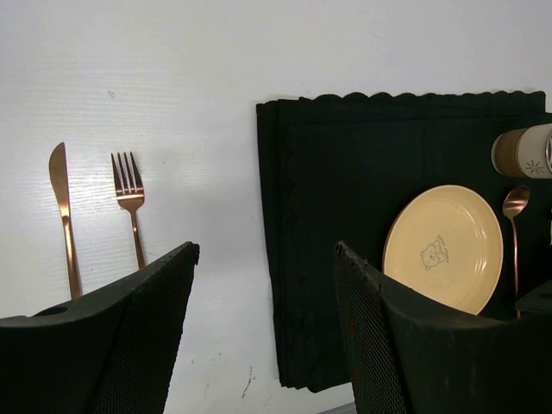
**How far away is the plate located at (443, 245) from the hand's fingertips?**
40.6 centimetres

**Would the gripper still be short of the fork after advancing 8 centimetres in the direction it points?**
Yes

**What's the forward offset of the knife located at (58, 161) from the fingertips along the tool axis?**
16.1 centimetres

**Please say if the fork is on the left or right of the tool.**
Left

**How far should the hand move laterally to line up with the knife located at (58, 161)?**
20.8 centimetres to the left

